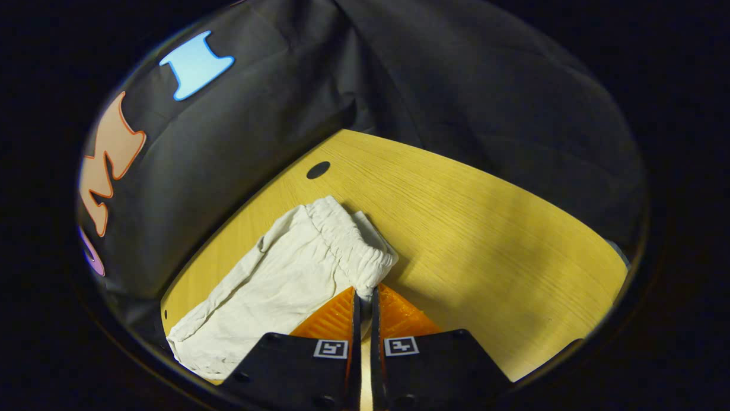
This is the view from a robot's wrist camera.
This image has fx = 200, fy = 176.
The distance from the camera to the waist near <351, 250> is 156mm.
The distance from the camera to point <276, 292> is 169mm.
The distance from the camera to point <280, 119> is 362mm.
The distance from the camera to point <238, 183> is 376mm.
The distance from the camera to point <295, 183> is 366mm.
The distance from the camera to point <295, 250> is 197mm.
